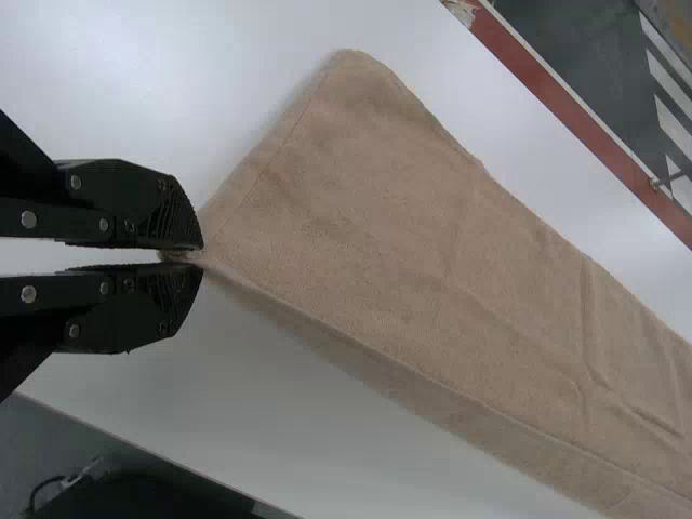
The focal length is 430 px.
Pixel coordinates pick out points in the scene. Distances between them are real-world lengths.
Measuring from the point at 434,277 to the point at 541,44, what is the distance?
3.326 metres

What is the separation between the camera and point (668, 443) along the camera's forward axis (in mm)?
473

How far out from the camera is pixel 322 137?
349 mm

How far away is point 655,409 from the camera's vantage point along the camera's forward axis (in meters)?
0.485

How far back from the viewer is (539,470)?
373 mm

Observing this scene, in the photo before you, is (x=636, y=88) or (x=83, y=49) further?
(x=636, y=88)

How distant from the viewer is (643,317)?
543 mm

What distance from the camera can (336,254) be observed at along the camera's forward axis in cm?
32.0

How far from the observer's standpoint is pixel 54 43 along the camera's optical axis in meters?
0.256

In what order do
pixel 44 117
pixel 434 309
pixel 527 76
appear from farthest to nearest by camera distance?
pixel 527 76 → pixel 434 309 → pixel 44 117

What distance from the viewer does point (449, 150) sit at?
0.435m

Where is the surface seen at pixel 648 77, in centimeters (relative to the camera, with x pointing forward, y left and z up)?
(427.5, -308.1, 181.3)

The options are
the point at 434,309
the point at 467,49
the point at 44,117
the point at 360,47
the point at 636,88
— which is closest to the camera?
the point at 44,117

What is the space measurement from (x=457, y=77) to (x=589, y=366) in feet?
1.175

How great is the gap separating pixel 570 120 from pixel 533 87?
36.9 centimetres

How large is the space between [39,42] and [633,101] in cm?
454.2

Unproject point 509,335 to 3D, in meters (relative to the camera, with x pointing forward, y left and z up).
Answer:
(0.393, -0.153, -0.075)

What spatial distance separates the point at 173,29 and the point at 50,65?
93 millimetres

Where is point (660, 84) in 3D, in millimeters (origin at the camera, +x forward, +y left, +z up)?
(4404, -3298, 1788)

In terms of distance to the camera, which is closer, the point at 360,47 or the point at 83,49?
the point at 83,49

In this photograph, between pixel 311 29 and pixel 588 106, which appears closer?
pixel 311 29

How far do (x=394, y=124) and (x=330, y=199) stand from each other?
0.121m

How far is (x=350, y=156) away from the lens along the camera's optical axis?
1.185 feet
